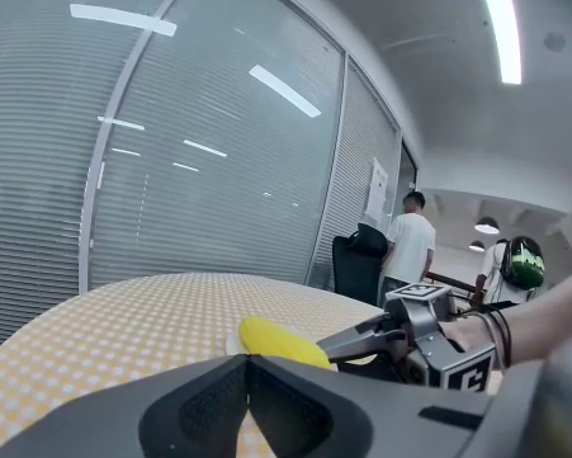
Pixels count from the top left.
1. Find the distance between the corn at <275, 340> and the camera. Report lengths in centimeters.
Around 16.7 cm.
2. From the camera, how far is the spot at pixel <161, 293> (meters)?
Roughly 0.339 m.
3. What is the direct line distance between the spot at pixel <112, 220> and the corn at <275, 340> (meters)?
Estimated: 0.622 m.
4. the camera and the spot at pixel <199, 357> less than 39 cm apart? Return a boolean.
true
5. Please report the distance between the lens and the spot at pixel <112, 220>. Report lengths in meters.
Roughly 0.452 m.
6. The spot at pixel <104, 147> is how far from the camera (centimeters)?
I'd say 41.3 cm.
